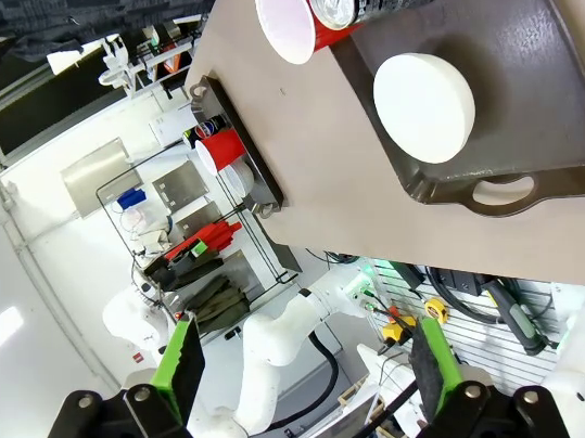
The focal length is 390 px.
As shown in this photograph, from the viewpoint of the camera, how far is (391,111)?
1.267ft

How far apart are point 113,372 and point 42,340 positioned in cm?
85.1

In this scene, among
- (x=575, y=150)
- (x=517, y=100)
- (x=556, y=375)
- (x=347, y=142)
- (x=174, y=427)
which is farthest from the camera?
(x=347, y=142)

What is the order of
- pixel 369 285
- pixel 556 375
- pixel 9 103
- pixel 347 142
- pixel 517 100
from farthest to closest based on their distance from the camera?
1. pixel 9 103
2. pixel 369 285
3. pixel 347 142
4. pixel 556 375
5. pixel 517 100

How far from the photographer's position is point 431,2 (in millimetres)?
322

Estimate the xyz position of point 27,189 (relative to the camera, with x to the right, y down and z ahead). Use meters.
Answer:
(-2.611, -0.292, 3.267)

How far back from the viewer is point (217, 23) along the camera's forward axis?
73.3 cm

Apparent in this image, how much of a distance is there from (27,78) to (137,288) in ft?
11.645

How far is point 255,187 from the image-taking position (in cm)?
107.2

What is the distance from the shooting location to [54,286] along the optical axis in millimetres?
3421

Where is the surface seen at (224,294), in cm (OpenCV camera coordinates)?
(-70.6, 77.7, 397.3)

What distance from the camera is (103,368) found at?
140.26 inches

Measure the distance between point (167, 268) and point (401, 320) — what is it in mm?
648

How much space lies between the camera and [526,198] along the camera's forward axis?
33.6cm

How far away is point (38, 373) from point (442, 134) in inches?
160.34

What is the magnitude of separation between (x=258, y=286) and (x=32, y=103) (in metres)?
3.057

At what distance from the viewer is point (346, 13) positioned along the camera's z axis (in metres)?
0.271

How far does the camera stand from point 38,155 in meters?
3.279

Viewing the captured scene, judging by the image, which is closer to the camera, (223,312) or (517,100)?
(517,100)

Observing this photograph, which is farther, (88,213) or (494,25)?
(88,213)

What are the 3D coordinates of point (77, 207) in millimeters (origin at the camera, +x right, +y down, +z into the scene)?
(-2103, -110, 3465)

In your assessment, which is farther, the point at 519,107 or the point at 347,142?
the point at 347,142

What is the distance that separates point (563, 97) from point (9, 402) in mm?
4298
